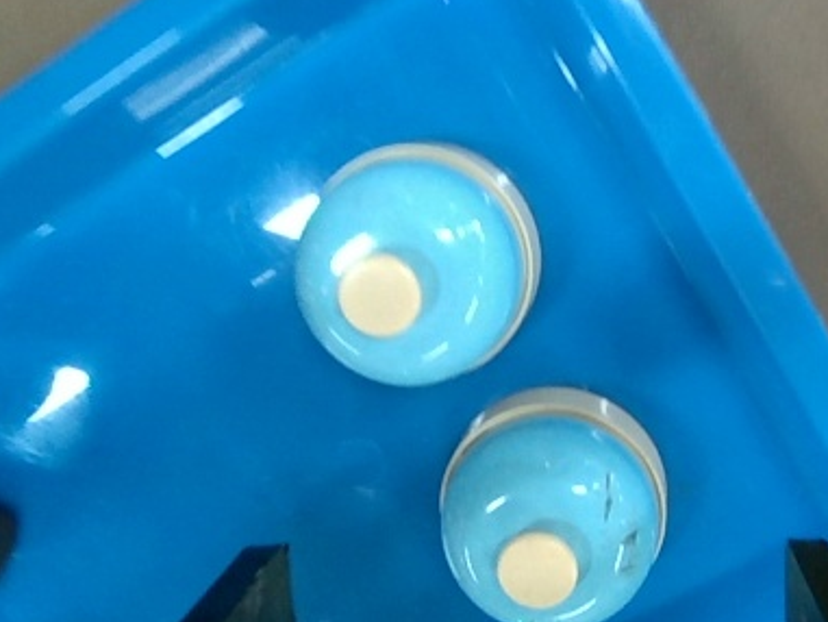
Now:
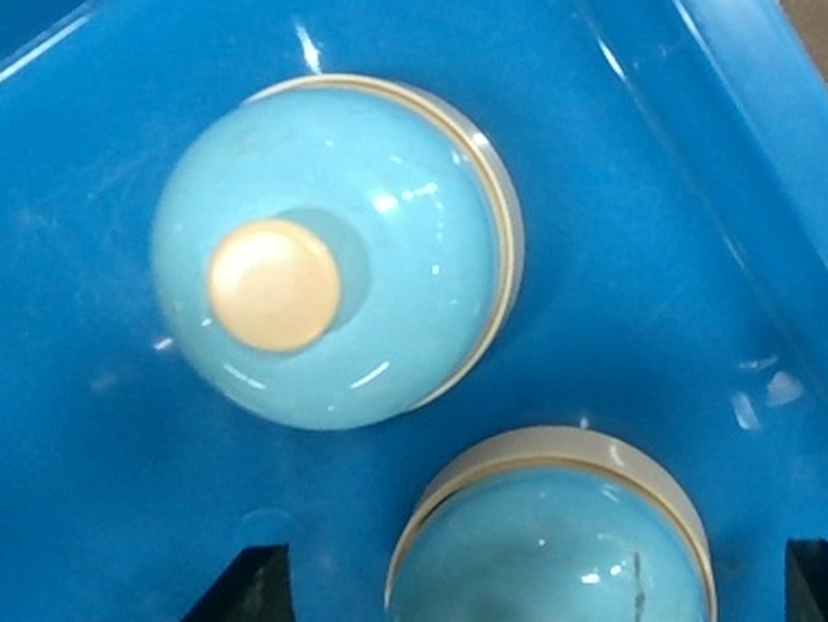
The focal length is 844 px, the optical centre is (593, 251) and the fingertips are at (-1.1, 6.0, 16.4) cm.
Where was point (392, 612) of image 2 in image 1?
[445, 508]
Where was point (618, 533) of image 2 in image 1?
[598, 460]
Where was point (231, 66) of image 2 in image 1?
[342, 133]
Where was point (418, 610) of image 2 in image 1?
[463, 506]
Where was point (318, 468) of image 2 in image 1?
[398, 411]
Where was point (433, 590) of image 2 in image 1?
[474, 493]
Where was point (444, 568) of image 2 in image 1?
[481, 479]
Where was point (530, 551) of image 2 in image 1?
[539, 469]
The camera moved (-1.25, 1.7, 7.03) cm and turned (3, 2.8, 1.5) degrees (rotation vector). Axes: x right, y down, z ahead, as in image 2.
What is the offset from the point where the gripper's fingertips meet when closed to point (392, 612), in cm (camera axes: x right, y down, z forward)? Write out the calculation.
In image 1: (445, 508)
Lens distortion: small
Corrected for the turn = (445, 508) rotated by (-3, -2.8, -1.5) degrees = (407, 564)
Disparity in y = 564 - 612 = -48 px
Pixels from centre = 564 - 251 = 313 px
Depth = (focal length * move down - pixels from centre * move ahead) / disparity = (844 * 1.7 - 313 * 7.03) / (-48) = (1434.8 - 2200.39) / (-48) = -765.59 / (-48) = 15.9 cm
Right of the camera = (x - centre x) * depth / focal length = (392 - 593) * 15.9 / 844 = -3.8 cm
Down from the camera = (y - centre y) * depth / focal length = (612 - 251) * 15.9 / 844 = 6.8 cm
From the fingertips = (right, down, depth) - fingertips = (-3.8, 6.8, 15.9) - (-1.1, 6.0, 16.4) = (-2.7, 0.8, -0.5) cm
Between the fingers? maybe
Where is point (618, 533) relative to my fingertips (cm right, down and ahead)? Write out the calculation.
In image 1: (598, 460)
Lens distortion: small
Corrected for the turn = (598, 460) rotated by (-3, -2.8, -1.5) degrees = (563, 508)
Disparity in x = 563 - 618 = -55 px
Pixels from centre = 563 - 593 = -30 px
Depth = (focal length * move right - pixels from centre * move ahead) / disparity = (844 * (-1.25) - (-30) * 7.03) / (-55) = (-1055 - (-210.9)) / (-55) = -844.1 / (-55) = 15.3 cm
Right of the camera = (x - centre x) * depth / focal length = (618 - 593) * 15.3 / 844 = 0.5 cm
Down from the camera = (y - centre y) * depth / focal length = (533 - 251) * 15.3 / 844 = 5.1 cm
From the fingertips = (right, down, depth) - fingertips = (0.5, 5.1, 15.3) - (-1.1, 6.0, 16.4) = (1.6, -0.9, -1.1) cm
Between the fingers? yes
